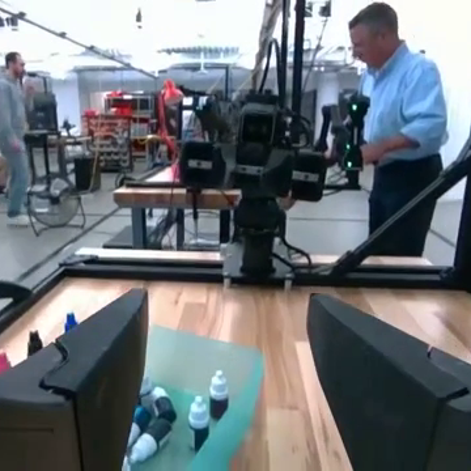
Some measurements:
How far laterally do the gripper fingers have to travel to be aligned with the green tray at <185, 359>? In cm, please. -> Left: 2.5 cm.
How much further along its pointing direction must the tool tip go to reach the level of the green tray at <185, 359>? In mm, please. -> ~292 mm.
